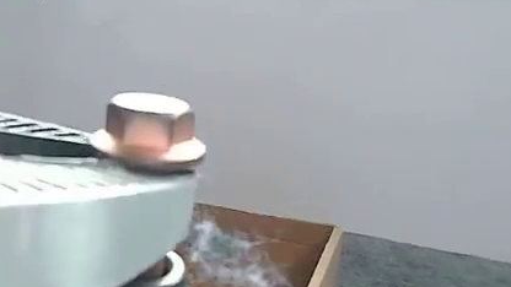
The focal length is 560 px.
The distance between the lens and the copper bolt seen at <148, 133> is 9.2 centimeters.
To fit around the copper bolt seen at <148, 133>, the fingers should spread 1.6 centimeters.
